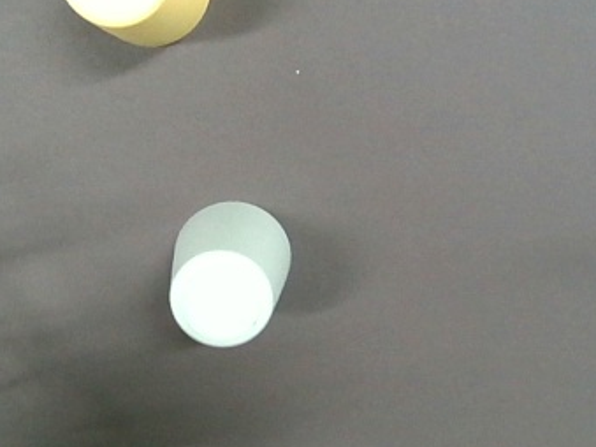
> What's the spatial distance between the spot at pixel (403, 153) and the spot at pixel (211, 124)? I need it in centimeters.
12.3 centimeters
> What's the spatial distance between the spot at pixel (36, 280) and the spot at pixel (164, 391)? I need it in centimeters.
11.7 centimeters
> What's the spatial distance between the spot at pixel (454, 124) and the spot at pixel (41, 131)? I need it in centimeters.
26.0 centimeters
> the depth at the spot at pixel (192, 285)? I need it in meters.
0.369 meters
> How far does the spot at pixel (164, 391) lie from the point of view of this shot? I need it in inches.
18.7 inches
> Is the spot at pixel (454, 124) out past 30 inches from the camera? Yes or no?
no
